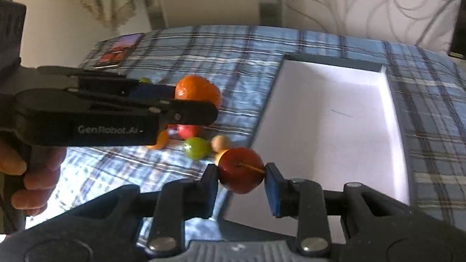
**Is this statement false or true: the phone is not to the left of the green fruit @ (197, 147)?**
false

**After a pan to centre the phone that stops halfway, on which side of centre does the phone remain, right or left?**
left

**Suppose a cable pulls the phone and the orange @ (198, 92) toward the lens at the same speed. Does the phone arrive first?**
no

